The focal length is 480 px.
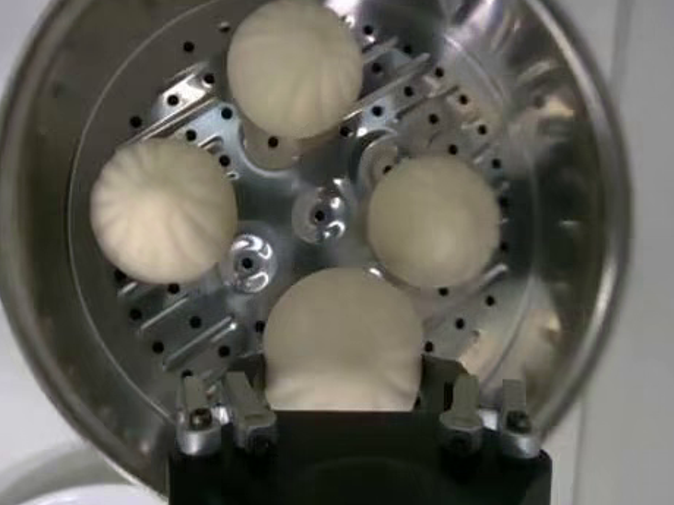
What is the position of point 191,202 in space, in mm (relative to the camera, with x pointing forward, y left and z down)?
(235, 72, -25)

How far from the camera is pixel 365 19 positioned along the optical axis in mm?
297

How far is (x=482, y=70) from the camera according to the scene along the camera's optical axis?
301 millimetres

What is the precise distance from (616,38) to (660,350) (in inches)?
12.59

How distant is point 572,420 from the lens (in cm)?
46.4

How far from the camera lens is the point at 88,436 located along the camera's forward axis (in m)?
0.192

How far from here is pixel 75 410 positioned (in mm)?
195

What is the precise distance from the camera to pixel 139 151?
236 millimetres

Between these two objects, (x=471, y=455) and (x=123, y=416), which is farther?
(x=123, y=416)

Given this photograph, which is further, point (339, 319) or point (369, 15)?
point (369, 15)

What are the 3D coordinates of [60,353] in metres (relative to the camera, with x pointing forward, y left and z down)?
(0.209, 0.124, 0.045)

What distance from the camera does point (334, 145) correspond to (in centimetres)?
29.1

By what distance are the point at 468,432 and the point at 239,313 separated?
164 mm

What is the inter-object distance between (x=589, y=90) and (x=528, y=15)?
0.049 meters

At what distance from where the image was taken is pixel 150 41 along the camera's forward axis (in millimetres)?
271

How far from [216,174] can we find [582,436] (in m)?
0.425

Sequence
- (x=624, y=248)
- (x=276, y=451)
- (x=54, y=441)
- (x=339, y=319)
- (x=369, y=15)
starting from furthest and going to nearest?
1. (x=54, y=441)
2. (x=369, y=15)
3. (x=624, y=248)
4. (x=339, y=319)
5. (x=276, y=451)

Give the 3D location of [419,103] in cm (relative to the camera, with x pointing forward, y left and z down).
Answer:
(29.9, -5.1, -9.3)

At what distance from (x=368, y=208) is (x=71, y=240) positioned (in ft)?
0.548

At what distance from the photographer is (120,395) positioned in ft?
0.822

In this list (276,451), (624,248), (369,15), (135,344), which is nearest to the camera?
(276,451)

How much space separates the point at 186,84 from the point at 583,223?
0.767 feet

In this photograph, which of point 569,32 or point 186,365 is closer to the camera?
point 569,32
